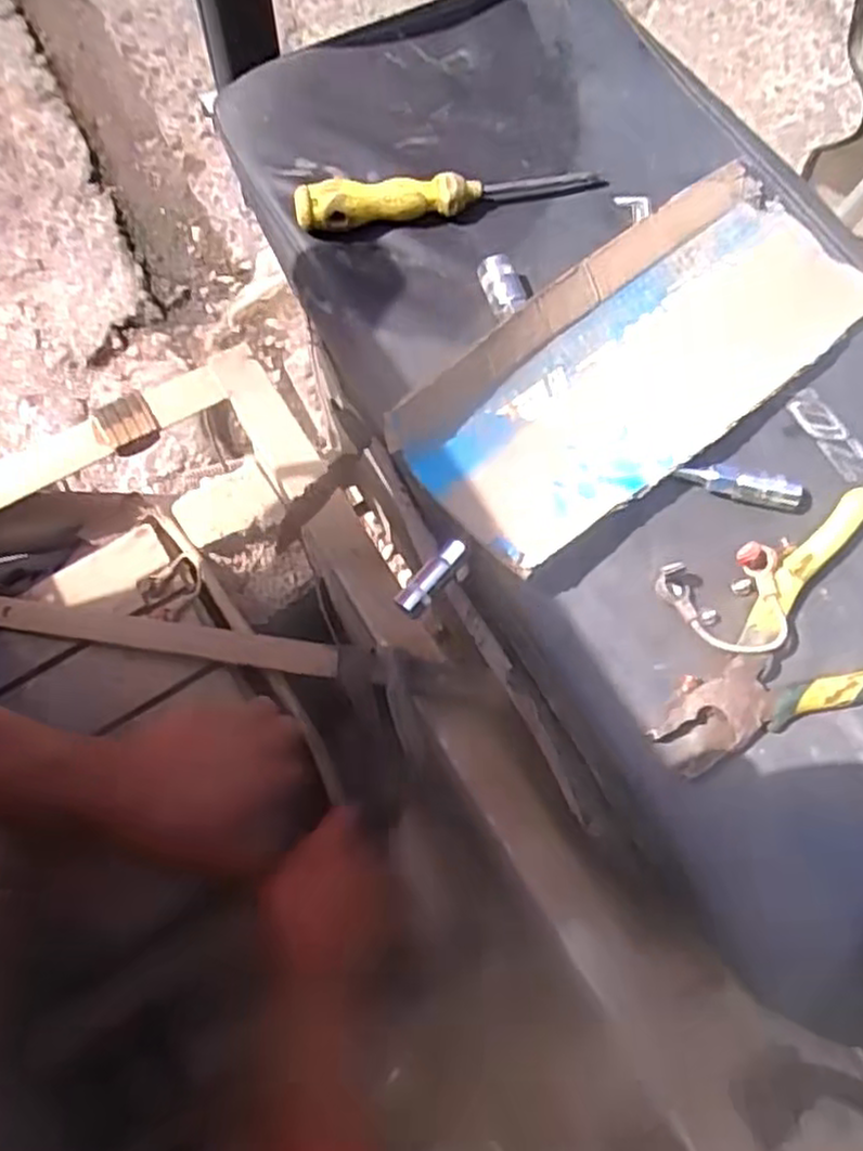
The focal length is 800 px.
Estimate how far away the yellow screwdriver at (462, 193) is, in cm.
51.5
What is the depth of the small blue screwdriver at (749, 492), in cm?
46.0
